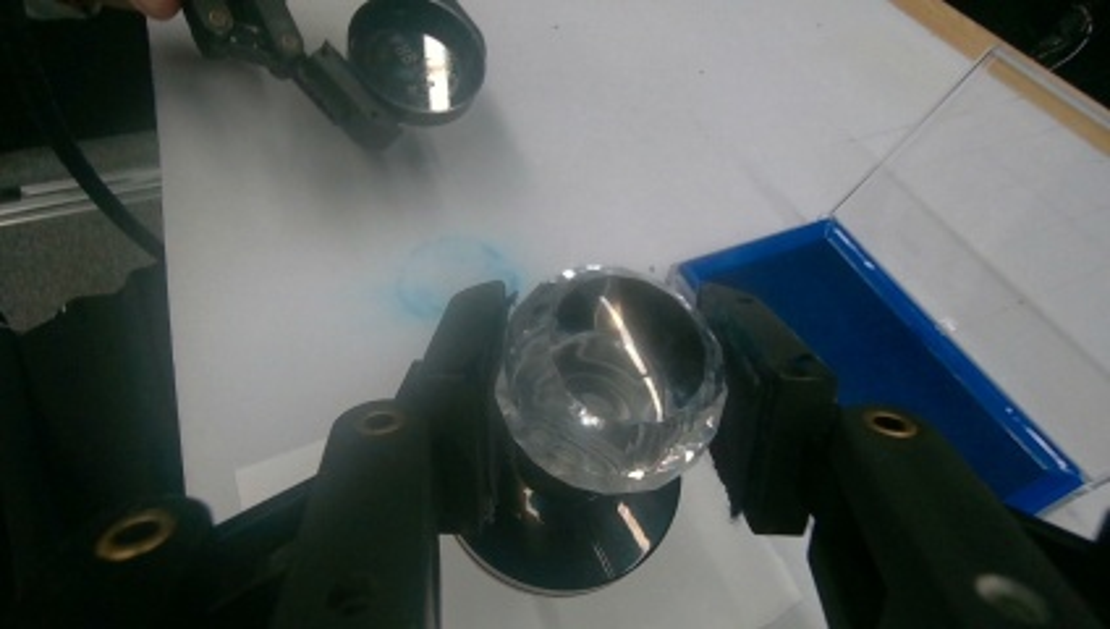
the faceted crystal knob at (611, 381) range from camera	88 mm.
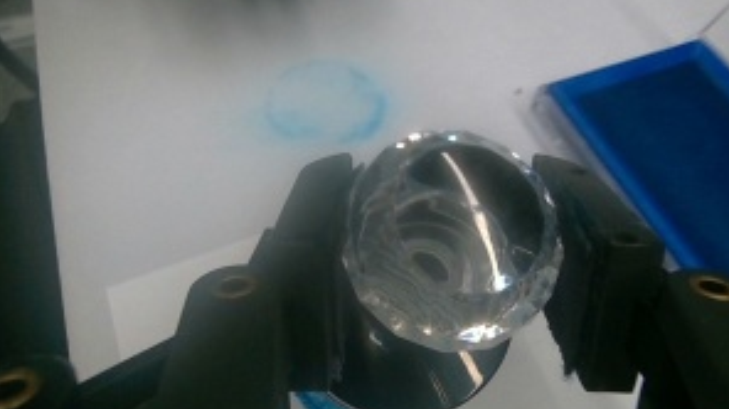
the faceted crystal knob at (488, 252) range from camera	83 mm.
